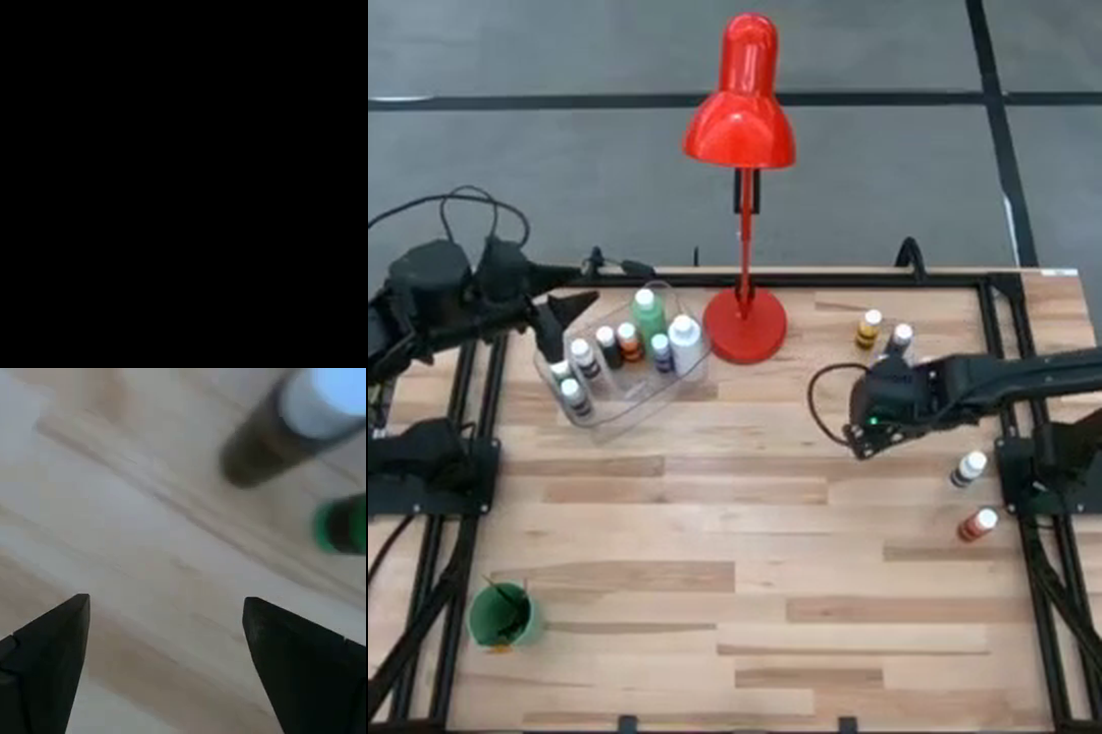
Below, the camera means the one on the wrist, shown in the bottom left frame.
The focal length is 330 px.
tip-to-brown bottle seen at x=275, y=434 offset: right by 4.2cm, up by 5.4cm and forward by 3.9cm
